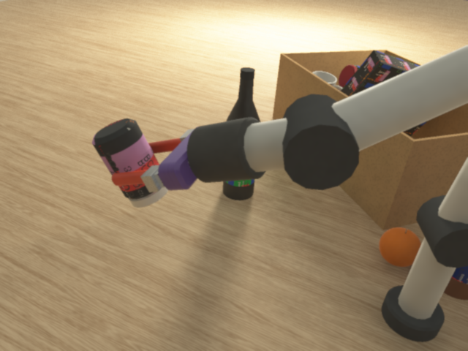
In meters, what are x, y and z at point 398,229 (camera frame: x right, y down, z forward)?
(0.319, 0.104, 0.750)

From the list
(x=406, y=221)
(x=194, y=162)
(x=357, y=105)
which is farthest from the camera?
(x=406, y=221)

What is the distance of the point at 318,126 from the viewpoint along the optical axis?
34.2 cm

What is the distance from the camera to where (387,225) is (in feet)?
2.79

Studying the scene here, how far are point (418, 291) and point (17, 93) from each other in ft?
4.57

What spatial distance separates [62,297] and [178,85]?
1.05 m

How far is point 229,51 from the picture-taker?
199.9 centimetres

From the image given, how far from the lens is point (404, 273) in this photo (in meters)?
0.75

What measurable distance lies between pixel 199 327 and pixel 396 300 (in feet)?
1.07

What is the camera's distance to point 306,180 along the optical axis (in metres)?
0.37

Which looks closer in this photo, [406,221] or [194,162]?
[194,162]

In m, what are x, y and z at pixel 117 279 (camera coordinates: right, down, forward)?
(-0.208, 0.186, 0.692)

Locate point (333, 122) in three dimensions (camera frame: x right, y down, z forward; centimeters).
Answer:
(8.9, -4.7, 34.7)

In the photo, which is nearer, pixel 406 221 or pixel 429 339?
pixel 429 339

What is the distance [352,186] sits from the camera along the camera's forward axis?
937mm

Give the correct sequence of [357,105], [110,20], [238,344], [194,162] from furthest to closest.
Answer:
1. [110,20]
2. [238,344]
3. [194,162]
4. [357,105]

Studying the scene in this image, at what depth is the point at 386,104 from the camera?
36.7 centimetres

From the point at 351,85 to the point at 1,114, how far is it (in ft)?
3.50

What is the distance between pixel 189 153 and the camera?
43.7 cm

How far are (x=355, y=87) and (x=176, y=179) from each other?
73.9 cm

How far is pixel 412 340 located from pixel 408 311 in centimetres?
4.5

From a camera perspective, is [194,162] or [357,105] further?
[194,162]

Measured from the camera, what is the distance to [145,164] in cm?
51.5
